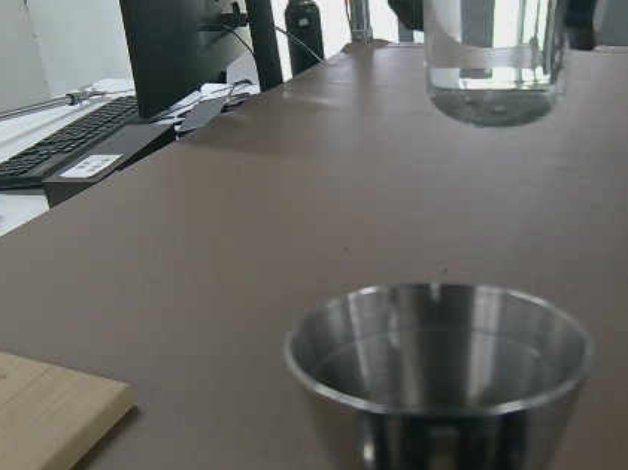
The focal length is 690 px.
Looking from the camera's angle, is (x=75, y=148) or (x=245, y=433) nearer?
(x=245, y=433)

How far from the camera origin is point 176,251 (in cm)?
64.3

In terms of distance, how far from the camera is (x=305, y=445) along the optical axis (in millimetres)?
406

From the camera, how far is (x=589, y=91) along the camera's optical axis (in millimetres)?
937

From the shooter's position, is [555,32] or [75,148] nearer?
[555,32]

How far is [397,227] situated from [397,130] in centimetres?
26.9

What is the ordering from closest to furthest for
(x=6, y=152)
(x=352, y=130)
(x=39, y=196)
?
(x=352, y=130), (x=39, y=196), (x=6, y=152)

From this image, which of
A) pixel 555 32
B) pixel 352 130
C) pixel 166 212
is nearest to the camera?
pixel 555 32

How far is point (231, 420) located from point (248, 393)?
25 millimetres

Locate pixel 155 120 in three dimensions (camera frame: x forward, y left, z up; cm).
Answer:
(119.8, 26.7, 19.5)

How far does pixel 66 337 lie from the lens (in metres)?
0.537

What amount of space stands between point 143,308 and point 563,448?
1.093 ft

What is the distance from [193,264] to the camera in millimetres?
617

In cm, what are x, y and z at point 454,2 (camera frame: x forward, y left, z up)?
(20.8, -4.3, 7.2)

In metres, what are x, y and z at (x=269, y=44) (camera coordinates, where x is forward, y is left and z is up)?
(1.110, 0.071, 0.306)

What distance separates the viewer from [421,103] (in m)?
0.964

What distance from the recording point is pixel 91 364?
502mm

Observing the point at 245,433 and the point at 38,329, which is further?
the point at 38,329

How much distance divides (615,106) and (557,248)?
396 mm

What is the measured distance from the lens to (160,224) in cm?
70.0

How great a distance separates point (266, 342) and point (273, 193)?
26.5cm

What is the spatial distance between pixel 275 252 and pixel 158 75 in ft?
1.394

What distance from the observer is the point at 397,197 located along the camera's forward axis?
0.692 meters
